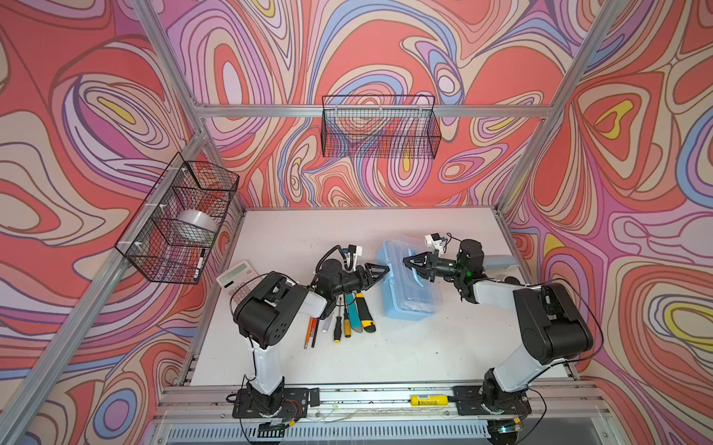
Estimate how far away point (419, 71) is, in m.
0.86
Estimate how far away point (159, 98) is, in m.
0.78
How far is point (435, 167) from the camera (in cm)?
113.4
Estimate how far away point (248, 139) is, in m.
1.02
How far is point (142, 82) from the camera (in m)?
0.71
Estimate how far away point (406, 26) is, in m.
0.78
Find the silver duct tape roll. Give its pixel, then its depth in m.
(200, 227), 0.714 m
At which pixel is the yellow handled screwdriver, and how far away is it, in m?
(347, 325), 0.874 m
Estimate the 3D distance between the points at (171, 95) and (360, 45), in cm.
59.5
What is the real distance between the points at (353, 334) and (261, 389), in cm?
32.6
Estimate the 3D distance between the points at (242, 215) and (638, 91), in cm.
136.7
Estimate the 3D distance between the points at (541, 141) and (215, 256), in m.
1.31
